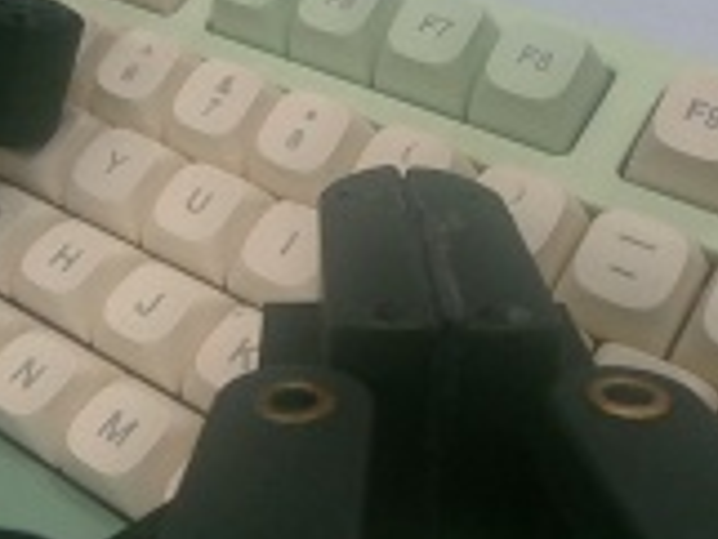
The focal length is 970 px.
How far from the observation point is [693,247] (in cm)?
13.7

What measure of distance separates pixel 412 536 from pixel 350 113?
3.47 inches

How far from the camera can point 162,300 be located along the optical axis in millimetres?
151

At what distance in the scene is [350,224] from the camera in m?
0.103

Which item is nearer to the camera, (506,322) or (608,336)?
(506,322)

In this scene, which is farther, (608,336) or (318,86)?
(318,86)

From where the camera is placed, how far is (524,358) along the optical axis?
0.083 metres

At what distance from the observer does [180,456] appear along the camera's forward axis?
0.137m

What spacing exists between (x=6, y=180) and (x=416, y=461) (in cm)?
11.9

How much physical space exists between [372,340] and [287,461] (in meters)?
0.018

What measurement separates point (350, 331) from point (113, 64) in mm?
111

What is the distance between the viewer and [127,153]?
0.548 feet

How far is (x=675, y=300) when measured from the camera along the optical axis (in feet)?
0.441

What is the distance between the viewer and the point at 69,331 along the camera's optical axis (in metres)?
0.155

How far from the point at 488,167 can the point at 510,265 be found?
0.194 feet

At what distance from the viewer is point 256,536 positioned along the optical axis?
61 mm

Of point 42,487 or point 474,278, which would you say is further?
point 42,487

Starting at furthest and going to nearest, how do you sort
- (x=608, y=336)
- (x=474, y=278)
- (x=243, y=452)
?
(x=608, y=336) → (x=474, y=278) → (x=243, y=452)

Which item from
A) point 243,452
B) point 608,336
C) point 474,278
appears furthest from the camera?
point 608,336

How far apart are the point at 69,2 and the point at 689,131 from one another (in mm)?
126

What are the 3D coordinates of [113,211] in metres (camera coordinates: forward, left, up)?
(0.163, 0.042, 0.010)

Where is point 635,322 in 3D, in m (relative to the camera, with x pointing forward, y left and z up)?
(0.135, -0.038, -0.007)

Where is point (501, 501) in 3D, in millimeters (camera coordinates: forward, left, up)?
(86, -13, -20)
